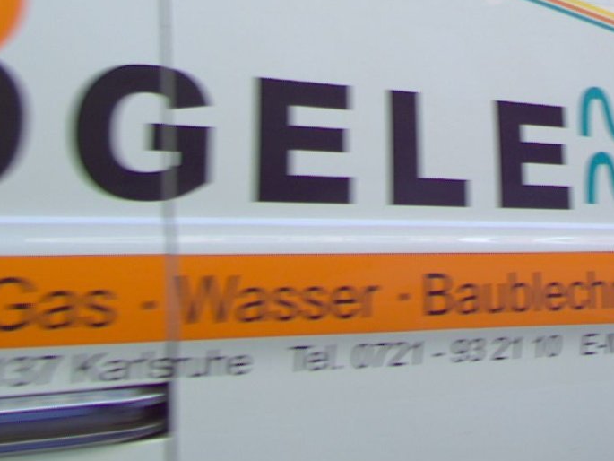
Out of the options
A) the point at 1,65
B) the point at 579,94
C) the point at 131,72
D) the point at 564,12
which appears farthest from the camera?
the point at 579,94

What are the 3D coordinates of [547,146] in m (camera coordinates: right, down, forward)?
(0.41, -0.13, 1.46)

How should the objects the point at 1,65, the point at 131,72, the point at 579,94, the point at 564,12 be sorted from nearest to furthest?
the point at 1,65
the point at 131,72
the point at 564,12
the point at 579,94

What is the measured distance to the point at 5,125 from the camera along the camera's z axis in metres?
1.24

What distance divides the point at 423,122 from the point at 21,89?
0.52 m

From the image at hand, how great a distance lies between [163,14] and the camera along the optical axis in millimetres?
1293

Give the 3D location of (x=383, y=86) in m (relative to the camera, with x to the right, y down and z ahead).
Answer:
(0.12, -0.22, 1.38)

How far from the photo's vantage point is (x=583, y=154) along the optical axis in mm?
1456

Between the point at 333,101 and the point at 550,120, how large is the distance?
1.07 feet

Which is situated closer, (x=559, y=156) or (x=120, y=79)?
(x=120, y=79)

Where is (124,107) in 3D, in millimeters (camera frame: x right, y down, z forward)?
(-204, -139, 1082)

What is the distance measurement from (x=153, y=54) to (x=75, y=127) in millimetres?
153

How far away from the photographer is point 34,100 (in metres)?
1.27

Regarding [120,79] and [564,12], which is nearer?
[120,79]

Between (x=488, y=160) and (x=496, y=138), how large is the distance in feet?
0.14

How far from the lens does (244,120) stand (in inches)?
51.2

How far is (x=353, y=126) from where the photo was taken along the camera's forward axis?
1123 millimetres

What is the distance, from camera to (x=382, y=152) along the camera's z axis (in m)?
1.34

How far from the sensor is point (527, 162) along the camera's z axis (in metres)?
1.38

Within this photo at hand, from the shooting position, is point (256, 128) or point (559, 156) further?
point (559, 156)

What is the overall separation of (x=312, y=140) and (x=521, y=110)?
0.37 metres

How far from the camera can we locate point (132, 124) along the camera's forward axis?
1217 mm

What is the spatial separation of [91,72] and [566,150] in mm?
717
